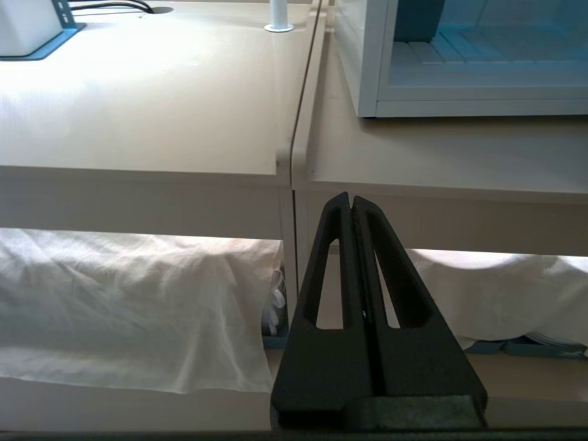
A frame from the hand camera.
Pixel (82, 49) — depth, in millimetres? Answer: 720
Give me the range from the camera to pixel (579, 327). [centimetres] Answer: 69
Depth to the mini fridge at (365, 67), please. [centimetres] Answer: 44
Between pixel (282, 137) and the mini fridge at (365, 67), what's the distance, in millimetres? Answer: 123
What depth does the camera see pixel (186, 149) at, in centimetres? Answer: 46
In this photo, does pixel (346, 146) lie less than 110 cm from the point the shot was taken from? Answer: Yes.
